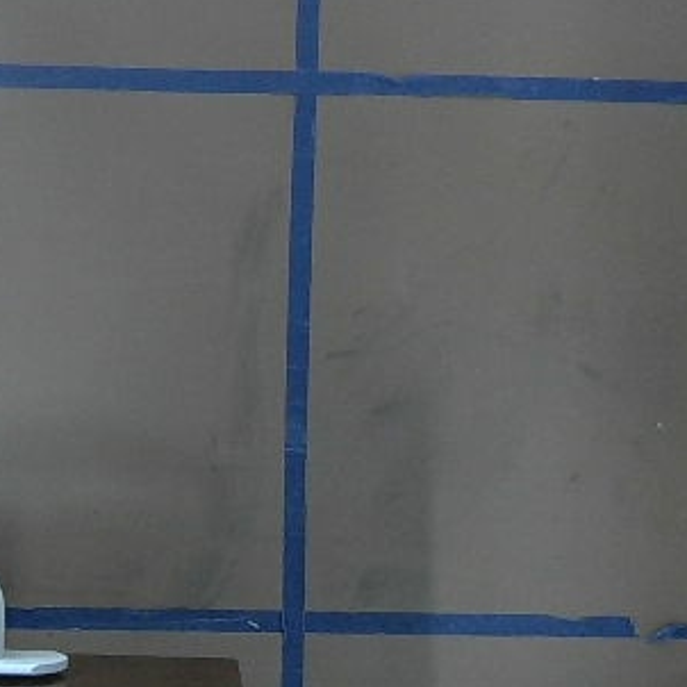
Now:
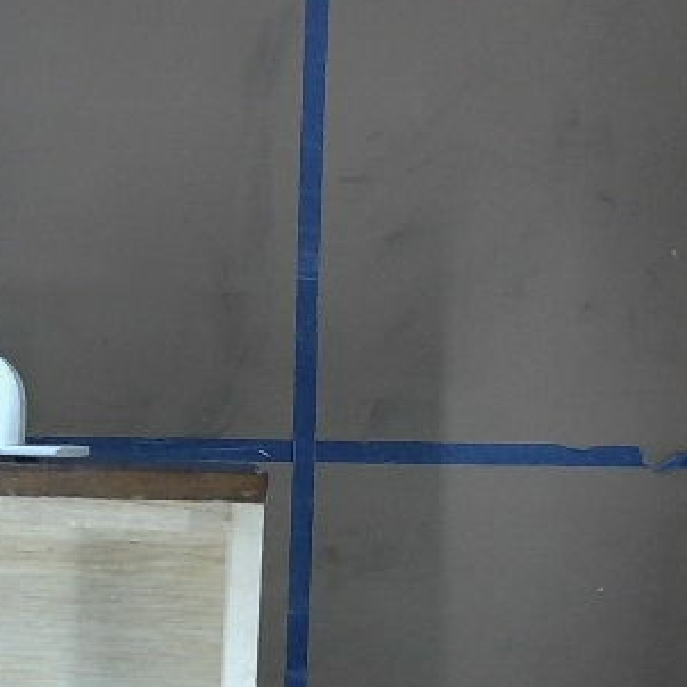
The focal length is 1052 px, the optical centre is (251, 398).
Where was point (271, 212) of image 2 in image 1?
[259, 386]
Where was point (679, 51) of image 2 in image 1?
[658, 228]
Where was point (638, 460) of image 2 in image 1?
[629, 631]
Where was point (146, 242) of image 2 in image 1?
[135, 416]
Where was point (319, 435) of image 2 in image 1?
[308, 606]
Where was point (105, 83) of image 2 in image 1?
[96, 262]
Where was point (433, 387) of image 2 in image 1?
[421, 558]
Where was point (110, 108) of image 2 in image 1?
[101, 286]
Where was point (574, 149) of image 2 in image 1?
[557, 323]
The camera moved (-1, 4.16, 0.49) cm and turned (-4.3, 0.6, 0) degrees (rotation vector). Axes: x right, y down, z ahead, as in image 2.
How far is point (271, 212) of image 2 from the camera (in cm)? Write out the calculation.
Same point in image 1: (259, 386)
Lens distortion: small
Corrected for the turn = (259, 386) rotated by (4.3, -0.6, 0) degrees = (248, 307)
Parallax in y = 307 - 212 = 95 px
Pixels from centre = 307 - 398 = -91 px
Depth = (focal length · move down - pixels from centre · move ahead) / parallax = (1052 · 4.16 - (-91) · 0.49) / 95 = (4376.32 - (-44.59)) / 95 = 4420.91 / 95 = 46.5 cm
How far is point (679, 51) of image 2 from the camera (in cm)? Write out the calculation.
Same point in image 1: (658, 228)
Lens distortion: small
Corrected for the turn = (658, 228) rotated by (4.3, -0.6, 0) degrees = (651, 147)
Parallax in y = 147 - 51 = 96 px
Pixels from centre = 147 - 398 = -251 px
Depth = (focal length · move down - pixels from centre · move ahead) / parallax = (1052 · 4.16 - (-251) · 0.49) / 96 = (4376.32 - (-122.99)) / 96 = 4499.31 / 96 = 46.9 cm
